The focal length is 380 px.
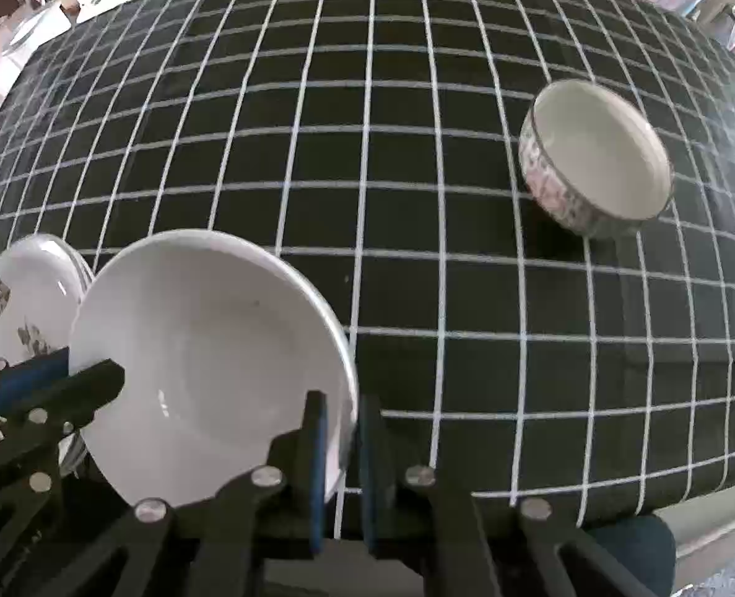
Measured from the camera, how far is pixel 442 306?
225 millimetres

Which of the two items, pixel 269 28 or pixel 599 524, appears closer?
pixel 599 524

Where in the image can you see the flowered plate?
(10, 305)

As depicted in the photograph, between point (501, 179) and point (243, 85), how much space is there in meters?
0.221

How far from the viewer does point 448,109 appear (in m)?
0.257

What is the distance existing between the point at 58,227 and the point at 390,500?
0.352m

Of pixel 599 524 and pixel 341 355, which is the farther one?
pixel 599 524

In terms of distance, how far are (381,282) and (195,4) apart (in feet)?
1.331

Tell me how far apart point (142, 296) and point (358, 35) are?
0.942 feet

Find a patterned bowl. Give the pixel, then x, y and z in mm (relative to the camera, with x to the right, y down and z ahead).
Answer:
(592, 156), at (149, -92, 204)

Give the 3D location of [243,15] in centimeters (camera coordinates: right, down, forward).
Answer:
(-12.3, -29.7, 29.9)

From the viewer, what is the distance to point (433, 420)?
210mm

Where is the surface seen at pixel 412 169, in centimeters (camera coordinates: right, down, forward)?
(3.1, -8.7, 24.6)

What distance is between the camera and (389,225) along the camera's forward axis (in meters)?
0.238

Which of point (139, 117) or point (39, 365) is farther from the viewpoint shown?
point (139, 117)

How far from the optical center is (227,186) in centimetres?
25.1

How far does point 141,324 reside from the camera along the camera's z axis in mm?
143

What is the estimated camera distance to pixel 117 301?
0.132 metres

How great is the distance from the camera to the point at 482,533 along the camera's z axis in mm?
61
